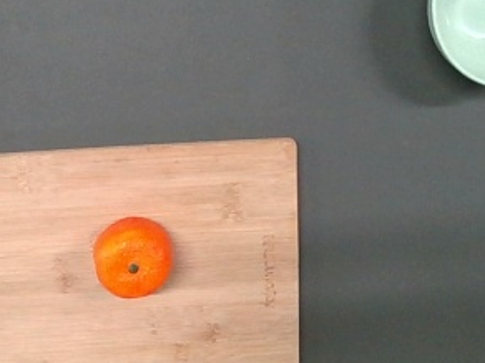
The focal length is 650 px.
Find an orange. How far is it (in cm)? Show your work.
Position in the image: (135, 257)
Endpoints: (133, 216), (133, 297)
Size in pixels = 297 - 216 = 81 px
Physical size ≈ 6.9 cm
Distance from the camera = focal length × physical size / size in pixels = 650 × 6.9 / 81 = 55.4 cm
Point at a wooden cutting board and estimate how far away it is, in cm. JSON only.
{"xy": [29, 324], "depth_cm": 59.5}
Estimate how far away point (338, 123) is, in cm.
56.6
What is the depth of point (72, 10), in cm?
54.1
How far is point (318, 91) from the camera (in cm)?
55.9
